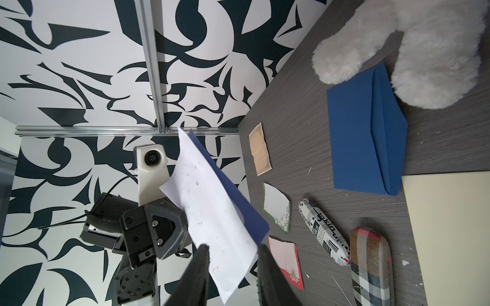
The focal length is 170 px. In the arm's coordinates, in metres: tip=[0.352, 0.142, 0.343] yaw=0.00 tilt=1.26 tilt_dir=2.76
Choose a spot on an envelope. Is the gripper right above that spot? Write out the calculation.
Envelope: at (366, 119)
Going straight down, the gripper lands: right of the picture
Offset right in the picture: about -0.155 m
Offset up in the picture: about 0.093 m
Picture right, in the arm's axes = (cos(yaw), sin(yaw)) = (cos(0.00), sin(0.00)) = (1.000, 0.000)
Picture up, in the arm's axes = (-sin(yaw), cos(yaw)) = (0.000, 1.000)
Move = offset right * picture right + offset up * picture up = -0.155 * (1.000, 0.000) + 0.093 * (0.000, 1.000) = (-0.155, 0.093) m
New position = tip + move = (0.352, 0.142) + (-0.155, 0.093) = (0.197, 0.235) m
Length of the move = sqrt((-0.155)^2 + 0.093^2) = 0.181 m
Lined up (within 0.02 m)? 0.181 >= 0.02, so no
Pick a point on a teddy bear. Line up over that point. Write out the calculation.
Teddy bear: at (434, 74)
Going straight down, the gripper lands: right of the picture
Offset right in the picture: about -0.035 m
Offset up in the picture: about 0.126 m
Picture right, in the arm's axes = (cos(yaw), sin(yaw)) = (cos(0.00), sin(0.00)) = (1.000, 0.000)
Picture up, in the arm's axes = (-sin(yaw), cos(yaw)) = (0.000, 1.000)
Move = offset right * picture right + offset up * picture up = -0.035 * (1.000, 0.000) + 0.126 * (0.000, 1.000) = (-0.035, 0.126) m
New position = tip + move = (0.352, 0.142) + (-0.035, 0.126) = (0.317, 0.268) m
Length of the move = sqrt((-0.035)^2 + 0.126^2) = 0.131 m
Lined up already (within 0.02 m)? 0.131 >= 0.02, so no
